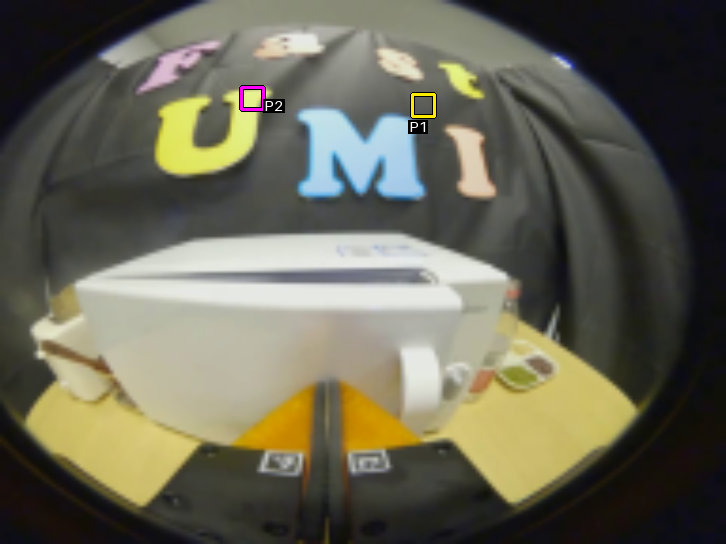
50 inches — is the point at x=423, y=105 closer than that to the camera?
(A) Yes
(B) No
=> A
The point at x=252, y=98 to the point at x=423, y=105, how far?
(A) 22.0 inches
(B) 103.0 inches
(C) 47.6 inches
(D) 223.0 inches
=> A
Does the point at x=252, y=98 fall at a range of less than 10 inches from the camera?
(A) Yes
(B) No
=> B
